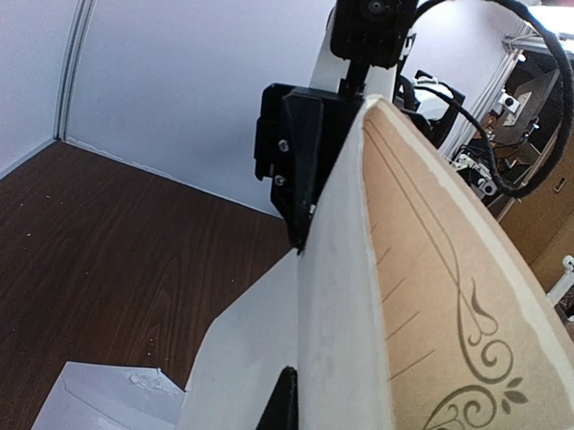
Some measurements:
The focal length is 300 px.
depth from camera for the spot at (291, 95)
around 5.8 inches
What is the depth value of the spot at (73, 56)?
around 20.6 inches
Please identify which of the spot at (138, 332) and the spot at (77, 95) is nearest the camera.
the spot at (138, 332)
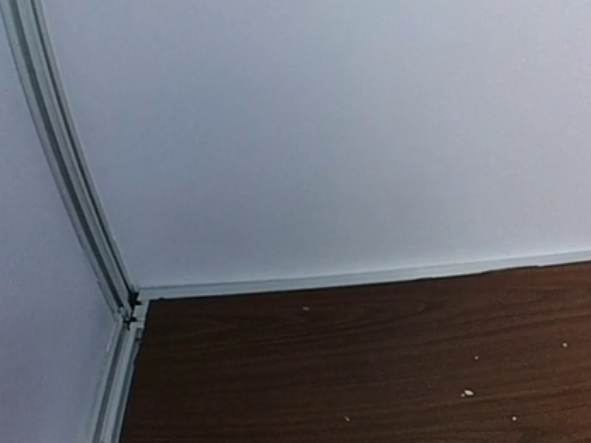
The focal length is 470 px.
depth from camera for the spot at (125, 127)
around 19.3 inches
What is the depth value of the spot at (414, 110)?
around 19.2 inches
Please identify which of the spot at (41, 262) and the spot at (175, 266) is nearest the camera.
the spot at (41, 262)
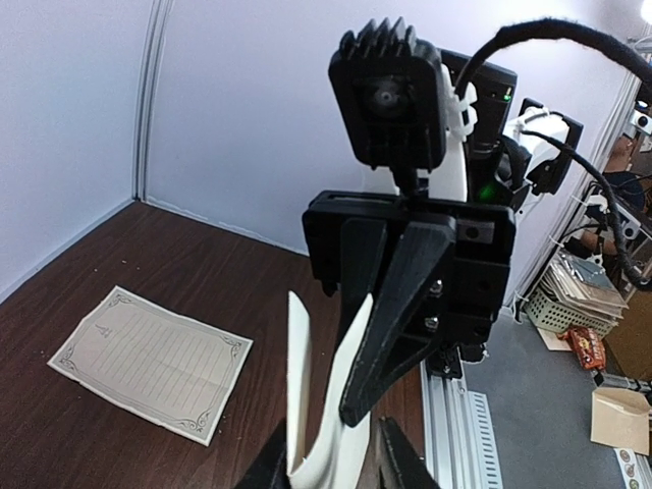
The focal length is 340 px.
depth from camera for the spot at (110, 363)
around 15.2 inches
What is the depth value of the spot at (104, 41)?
around 18.3 inches
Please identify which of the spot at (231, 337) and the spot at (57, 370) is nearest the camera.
the spot at (57, 370)
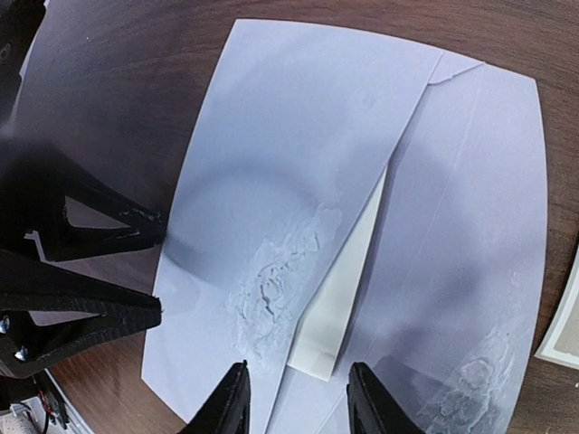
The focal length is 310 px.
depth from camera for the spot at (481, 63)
around 3.2 inches
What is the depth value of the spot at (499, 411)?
around 3.1 inches
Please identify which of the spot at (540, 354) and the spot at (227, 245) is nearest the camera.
the spot at (540, 354)
